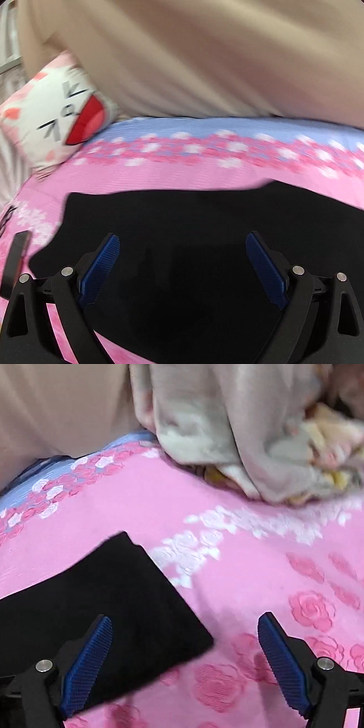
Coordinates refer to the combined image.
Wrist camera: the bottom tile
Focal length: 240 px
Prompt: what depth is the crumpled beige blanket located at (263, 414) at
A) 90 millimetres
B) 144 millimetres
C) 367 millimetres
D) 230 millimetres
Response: D) 230 millimetres

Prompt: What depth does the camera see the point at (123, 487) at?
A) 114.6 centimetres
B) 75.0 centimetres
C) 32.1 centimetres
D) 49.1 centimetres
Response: C) 32.1 centimetres

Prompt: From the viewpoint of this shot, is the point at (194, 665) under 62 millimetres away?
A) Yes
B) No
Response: B) No

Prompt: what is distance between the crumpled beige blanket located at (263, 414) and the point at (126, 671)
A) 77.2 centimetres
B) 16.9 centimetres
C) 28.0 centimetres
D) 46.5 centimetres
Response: C) 28.0 centimetres

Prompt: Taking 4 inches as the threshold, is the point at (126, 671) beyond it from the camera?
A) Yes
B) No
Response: A) Yes

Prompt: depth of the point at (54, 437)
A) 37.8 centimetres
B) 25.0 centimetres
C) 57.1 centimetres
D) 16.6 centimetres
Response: A) 37.8 centimetres

